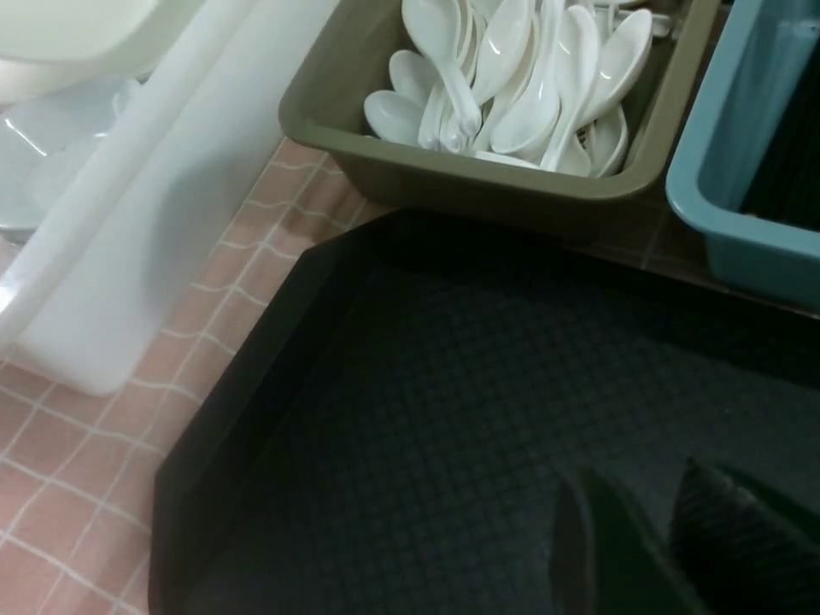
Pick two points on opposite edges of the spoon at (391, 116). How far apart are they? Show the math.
True span: about 3.9 cm
Endpoints: (364, 111), (420, 122)
Apparent span = sqrt((420 - 364)^2 + (122 - 111)^2) = 57 px
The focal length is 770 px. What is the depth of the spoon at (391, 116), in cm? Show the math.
Depth = focal length * true span / apparent span = 770 * 3.9 / 57 = 52.7 cm
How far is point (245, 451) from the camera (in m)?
0.455
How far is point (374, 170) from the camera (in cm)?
47.9
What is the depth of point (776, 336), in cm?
42.8
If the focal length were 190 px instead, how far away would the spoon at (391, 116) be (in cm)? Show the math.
Depth = focal length * true span / apparent span = 190 * 3.9 / 57 = 13.0 cm
